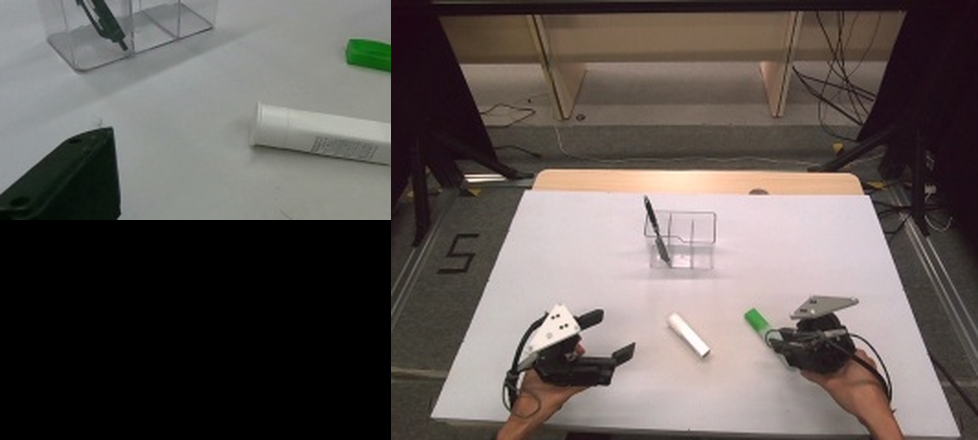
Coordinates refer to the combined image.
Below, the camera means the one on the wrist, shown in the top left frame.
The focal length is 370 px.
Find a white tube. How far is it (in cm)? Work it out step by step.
Pixel: (323, 135)
Edge pixels: (324, 155), (330, 114)
Span in pixels = √((330 - 324)² + (155 - 114)²) = 41 px
True span ≈ 2.4 cm
Distance = focal length · true span / span in pixels = 370 · 2.4 / 41 = 21.7 cm
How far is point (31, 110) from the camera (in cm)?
22.6
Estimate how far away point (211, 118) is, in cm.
24.1
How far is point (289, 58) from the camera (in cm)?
30.7
